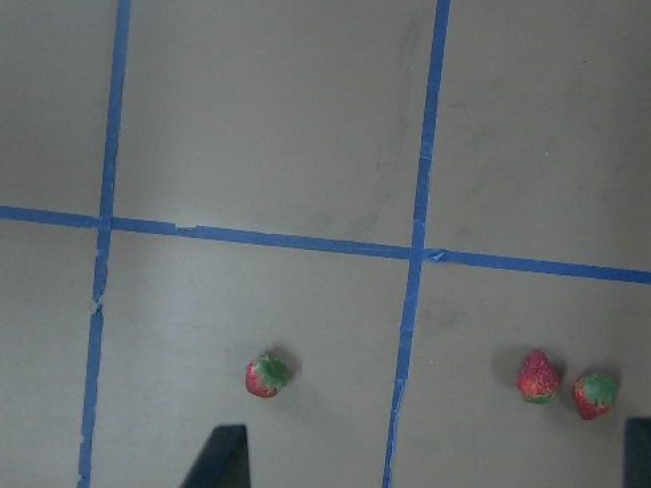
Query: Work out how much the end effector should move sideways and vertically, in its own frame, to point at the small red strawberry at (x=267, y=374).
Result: left 10.5 cm and down 9.6 cm
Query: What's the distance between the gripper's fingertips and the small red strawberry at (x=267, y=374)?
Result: 33.0 cm
